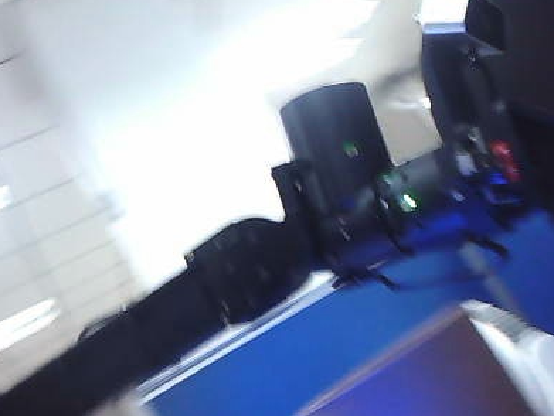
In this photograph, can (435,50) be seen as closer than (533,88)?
Yes

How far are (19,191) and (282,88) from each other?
1.53 metres

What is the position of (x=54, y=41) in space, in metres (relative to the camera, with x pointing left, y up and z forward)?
(0.769, 0.576, 2.258)

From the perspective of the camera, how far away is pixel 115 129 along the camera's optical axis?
7.094ft

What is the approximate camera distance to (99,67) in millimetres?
2248

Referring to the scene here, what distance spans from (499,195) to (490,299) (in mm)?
785

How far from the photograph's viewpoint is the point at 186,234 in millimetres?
2053

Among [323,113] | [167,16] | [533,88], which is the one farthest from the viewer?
[167,16]

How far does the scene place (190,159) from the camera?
2.17 metres

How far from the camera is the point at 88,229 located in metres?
3.69

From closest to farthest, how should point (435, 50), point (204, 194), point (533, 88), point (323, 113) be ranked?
point (435, 50) < point (323, 113) < point (533, 88) < point (204, 194)

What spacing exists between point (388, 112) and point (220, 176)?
28.15 inches

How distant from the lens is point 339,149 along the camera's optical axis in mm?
406

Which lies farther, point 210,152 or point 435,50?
point 210,152

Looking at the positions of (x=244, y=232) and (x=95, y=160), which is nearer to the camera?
(x=244, y=232)

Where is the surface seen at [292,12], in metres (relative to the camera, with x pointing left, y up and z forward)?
(-0.078, 0.978, 3.208)

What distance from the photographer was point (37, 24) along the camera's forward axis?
227.4 cm

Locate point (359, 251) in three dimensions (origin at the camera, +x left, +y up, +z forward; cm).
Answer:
(-5.1, -2.7, 39.8)

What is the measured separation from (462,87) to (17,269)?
12.073ft

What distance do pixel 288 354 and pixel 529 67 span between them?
0.53 m

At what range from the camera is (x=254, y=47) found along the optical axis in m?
3.28

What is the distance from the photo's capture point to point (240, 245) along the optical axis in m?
0.42

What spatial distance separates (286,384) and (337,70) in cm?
317.2
